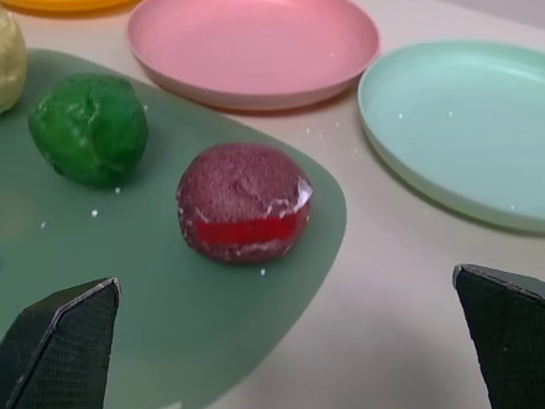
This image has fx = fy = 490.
will need to grip the green ball @ [89, 127], how wide is it
Use millimetres. Answer in JSON. -> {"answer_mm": 55}
At what distance from the camera does the green ball @ [89, 127] appear in millimetres? Answer in JSON. -> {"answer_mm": 233}
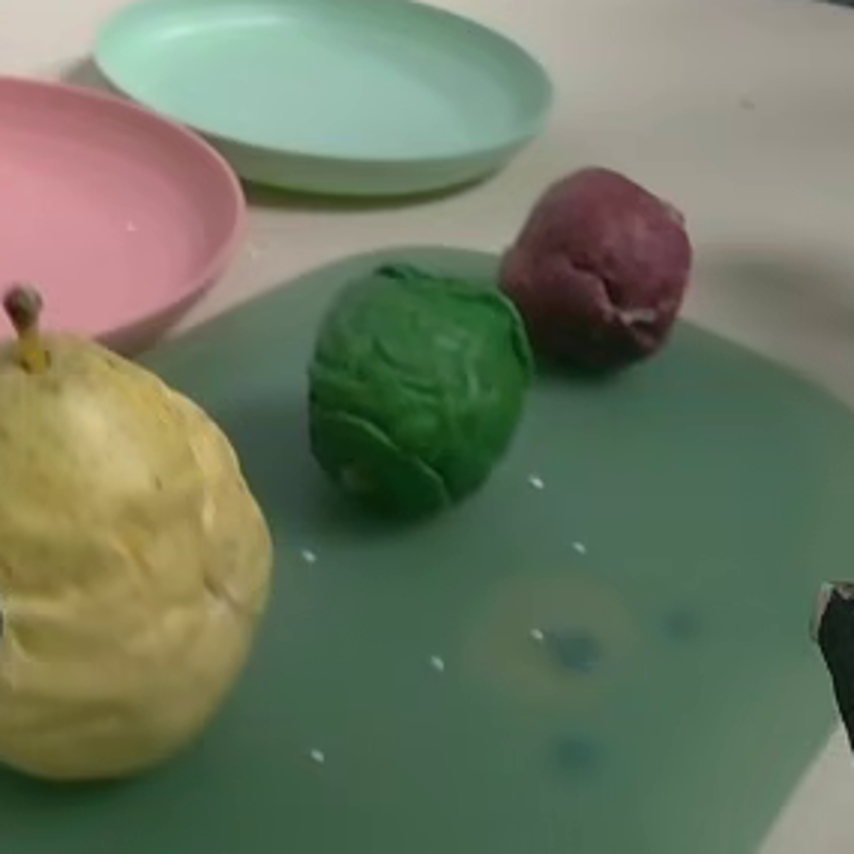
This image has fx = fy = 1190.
will need to grip the bumpy green ball @ [424, 355], how wide is it
Use millimetres. Answer in JSON. -> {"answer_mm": 51}
At what distance from the camera does the bumpy green ball @ [424, 355] appear in millimetres? Answer in JSON. -> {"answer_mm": 266}
